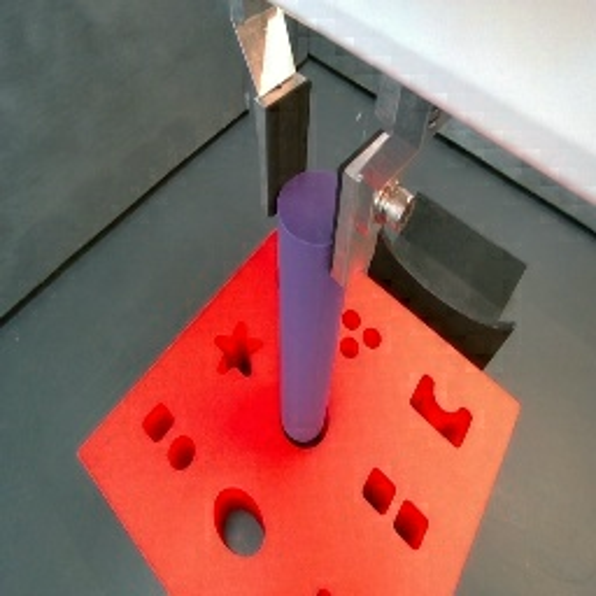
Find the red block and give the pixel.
(164, 385)
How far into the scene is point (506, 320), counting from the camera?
About 14.3 inches
